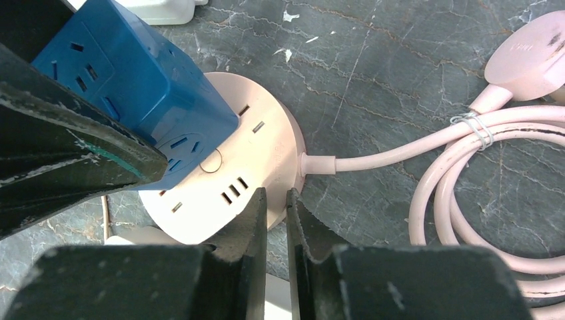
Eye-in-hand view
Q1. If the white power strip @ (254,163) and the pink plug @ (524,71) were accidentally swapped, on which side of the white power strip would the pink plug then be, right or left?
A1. left

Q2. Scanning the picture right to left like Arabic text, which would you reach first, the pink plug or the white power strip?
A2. the pink plug

